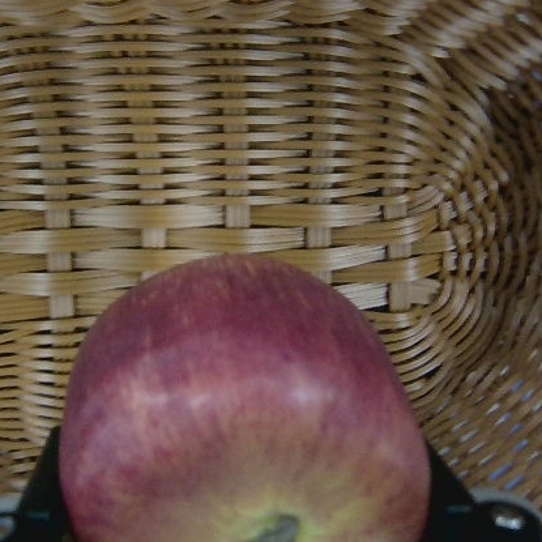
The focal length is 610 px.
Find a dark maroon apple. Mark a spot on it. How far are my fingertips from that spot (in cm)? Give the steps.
Where the fingertips would meet: pixel (230, 447), depth: about 16.0 cm
Dark maroon apple: pixel (239, 412), depth: about 10.3 cm
Forward = object depth - fingertip depth = 10.3 - 16.0 = -5.7 cm
Right of the fingertips: about -0.3 cm
Down from the fingertips: about -2.7 cm
Straight-line distance = sqrt(forward^2 + right^2 + down^2) = sqrt((-5.7)^2 + (-0.3)^2 + (-2.7)^2) = 6.3 cm
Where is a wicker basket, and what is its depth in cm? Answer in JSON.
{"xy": [28, 114], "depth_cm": 21.5}
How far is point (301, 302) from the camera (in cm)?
12.0
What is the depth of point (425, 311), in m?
0.24
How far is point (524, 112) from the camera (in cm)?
22.5
